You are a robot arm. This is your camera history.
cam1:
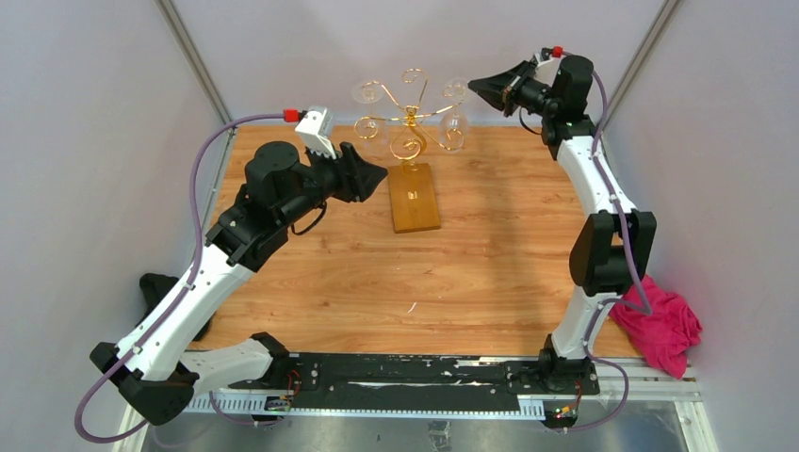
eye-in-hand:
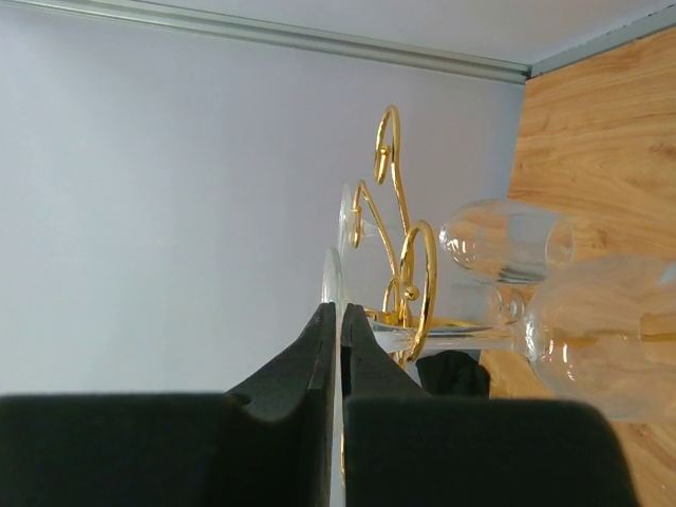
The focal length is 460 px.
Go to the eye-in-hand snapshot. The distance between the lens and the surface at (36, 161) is 80.5cm.
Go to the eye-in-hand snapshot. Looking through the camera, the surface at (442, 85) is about 83.5cm away.
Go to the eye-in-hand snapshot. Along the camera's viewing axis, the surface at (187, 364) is 90.3cm out.
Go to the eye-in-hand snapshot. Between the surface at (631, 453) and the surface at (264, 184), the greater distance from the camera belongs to the surface at (264, 184).
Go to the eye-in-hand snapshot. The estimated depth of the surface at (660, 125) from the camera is 47.5cm.
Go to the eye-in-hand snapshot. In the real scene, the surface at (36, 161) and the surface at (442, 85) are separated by 73.2cm, point to point.
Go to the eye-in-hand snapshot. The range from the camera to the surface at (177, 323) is 88.5cm.
